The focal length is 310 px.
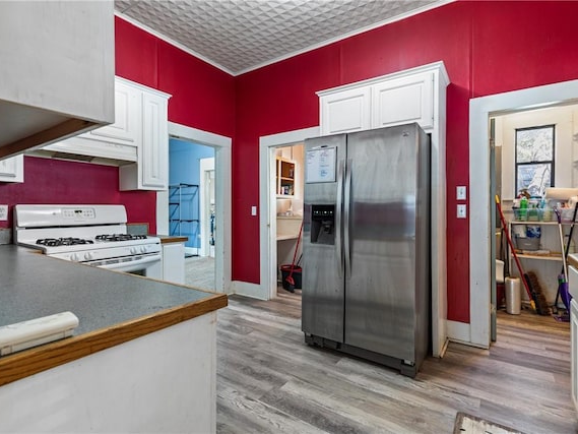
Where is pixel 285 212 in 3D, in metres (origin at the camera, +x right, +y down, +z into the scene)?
(-0.04, -0.07, 5.25)

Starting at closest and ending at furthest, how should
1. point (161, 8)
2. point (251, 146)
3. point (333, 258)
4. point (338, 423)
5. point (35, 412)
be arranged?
1. point (35, 412)
2. point (338, 423)
3. point (333, 258)
4. point (161, 8)
5. point (251, 146)

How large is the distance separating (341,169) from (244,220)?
81.5 inches

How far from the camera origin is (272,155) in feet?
12.9

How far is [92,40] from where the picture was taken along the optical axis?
2.01 feet

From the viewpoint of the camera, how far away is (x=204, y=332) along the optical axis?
35.9 inches

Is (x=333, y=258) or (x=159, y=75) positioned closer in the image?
(x=333, y=258)

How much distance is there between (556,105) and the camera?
7.54ft

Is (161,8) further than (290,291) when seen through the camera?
No

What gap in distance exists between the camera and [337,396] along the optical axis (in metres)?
1.88

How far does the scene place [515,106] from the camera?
2392 mm

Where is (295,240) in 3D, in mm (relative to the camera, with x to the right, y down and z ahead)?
(104, 368, 4887)

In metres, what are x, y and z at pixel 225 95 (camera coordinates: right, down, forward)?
(-0.83, -1.59, 4.07)

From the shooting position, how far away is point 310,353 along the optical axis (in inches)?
97.3

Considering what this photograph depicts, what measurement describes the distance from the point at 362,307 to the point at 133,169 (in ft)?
7.68

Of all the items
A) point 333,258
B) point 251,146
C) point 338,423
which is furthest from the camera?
point 251,146

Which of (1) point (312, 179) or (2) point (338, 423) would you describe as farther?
(1) point (312, 179)

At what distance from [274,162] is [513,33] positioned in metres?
2.64

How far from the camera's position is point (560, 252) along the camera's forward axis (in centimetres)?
344

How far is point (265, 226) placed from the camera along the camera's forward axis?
3.91 m

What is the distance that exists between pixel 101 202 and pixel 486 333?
355cm

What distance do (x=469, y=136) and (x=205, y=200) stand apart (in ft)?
18.6

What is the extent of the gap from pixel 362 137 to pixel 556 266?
305 centimetres
